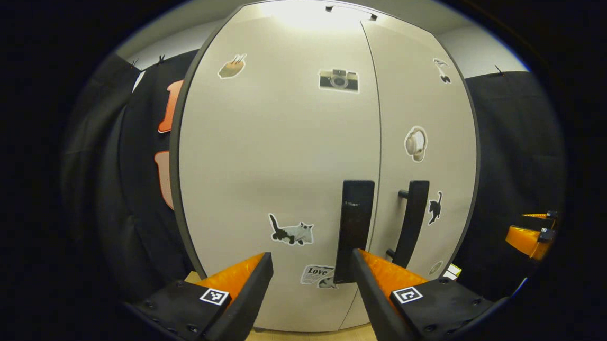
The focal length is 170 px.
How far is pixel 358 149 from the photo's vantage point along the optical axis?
0.805 ft

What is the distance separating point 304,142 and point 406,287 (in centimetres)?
22.6

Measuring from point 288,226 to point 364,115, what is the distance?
0.232 meters

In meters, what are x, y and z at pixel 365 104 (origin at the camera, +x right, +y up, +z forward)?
(0.097, 0.120, 0.236)

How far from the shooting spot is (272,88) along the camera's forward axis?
0.756 ft

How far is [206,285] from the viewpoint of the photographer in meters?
0.072

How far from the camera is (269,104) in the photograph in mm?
234

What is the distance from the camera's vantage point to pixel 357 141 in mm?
244

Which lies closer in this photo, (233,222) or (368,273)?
(368,273)

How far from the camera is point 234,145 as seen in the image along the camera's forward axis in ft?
0.784

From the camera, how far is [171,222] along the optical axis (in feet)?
2.016

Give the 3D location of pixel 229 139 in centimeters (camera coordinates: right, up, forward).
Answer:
(-11.3, 5.5, 23.8)

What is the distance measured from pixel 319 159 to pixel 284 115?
0.294 ft

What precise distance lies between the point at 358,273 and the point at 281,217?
16.3 centimetres

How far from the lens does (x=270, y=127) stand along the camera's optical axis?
23.8 cm

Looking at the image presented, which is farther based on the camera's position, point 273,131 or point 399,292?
point 273,131

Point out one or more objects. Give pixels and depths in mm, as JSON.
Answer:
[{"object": "shoe cabinet", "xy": [290, 159], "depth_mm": 244}]

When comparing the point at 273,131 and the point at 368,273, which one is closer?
the point at 368,273
